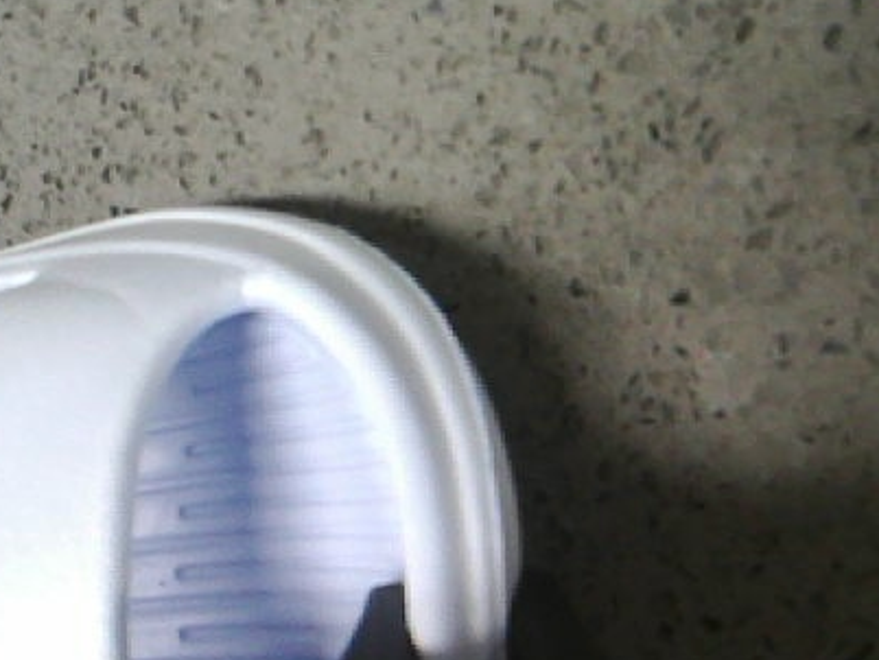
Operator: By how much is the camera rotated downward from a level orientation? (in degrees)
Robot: 64°
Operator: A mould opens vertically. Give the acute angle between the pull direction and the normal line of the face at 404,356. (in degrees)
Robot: 45°
